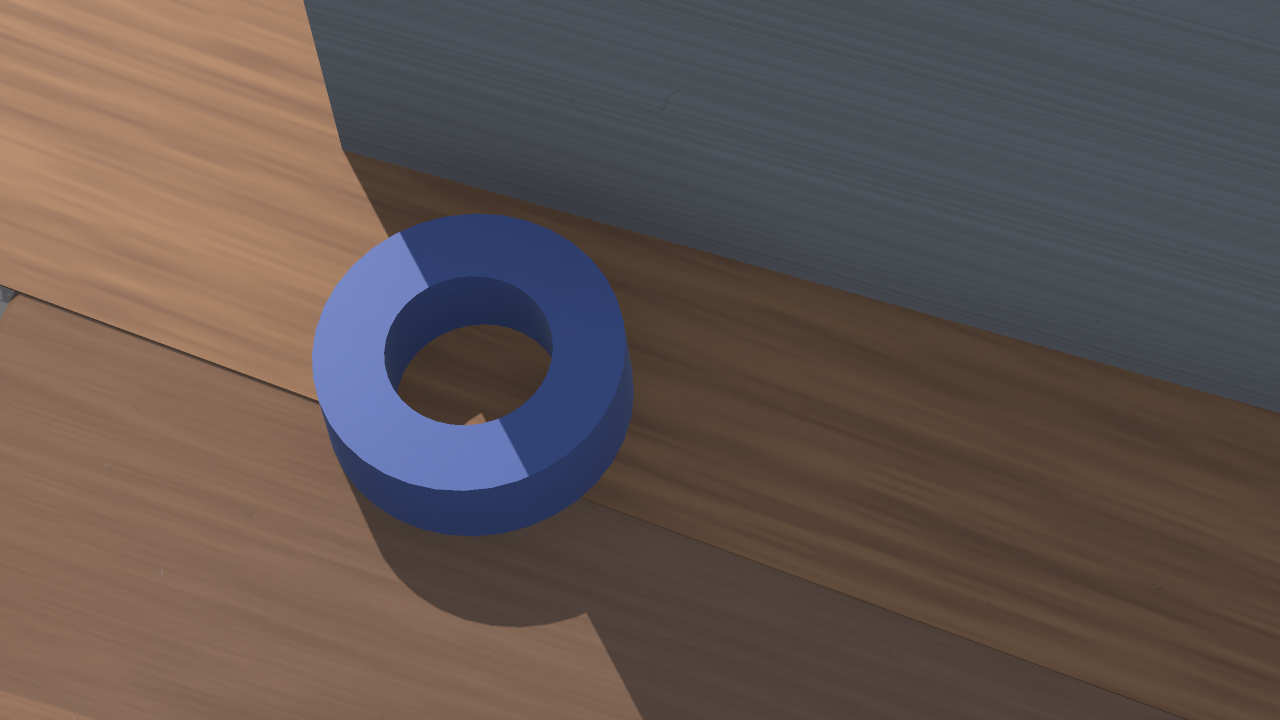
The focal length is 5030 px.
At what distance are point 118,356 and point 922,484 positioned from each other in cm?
15.9

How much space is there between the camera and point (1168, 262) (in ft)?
2.996

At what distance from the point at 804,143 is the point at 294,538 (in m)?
0.124

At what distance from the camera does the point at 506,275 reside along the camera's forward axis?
3.130 feet

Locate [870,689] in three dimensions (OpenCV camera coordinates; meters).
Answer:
(0.043, 0.061, 0.928)

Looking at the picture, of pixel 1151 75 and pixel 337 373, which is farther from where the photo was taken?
pixel 337 373

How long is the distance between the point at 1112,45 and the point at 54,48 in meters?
0.251

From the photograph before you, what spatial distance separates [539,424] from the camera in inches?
36.94

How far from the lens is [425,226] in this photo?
961 millimetres

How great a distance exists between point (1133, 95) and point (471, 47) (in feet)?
0.448

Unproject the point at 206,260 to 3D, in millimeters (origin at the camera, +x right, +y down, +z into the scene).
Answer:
(-85, -19, 983)

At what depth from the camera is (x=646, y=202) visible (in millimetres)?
966

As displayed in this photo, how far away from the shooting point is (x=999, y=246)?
93.1cm

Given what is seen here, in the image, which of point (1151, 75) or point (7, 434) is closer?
point (1151, 75)

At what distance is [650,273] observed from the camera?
0.974 metres

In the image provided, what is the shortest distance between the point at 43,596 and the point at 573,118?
13.5 cm

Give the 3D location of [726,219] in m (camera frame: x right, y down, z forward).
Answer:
(0.017, -0.027, 0.960)

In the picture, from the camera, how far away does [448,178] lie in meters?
0.987

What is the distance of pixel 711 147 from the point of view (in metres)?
0.938

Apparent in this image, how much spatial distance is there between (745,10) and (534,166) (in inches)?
3.65
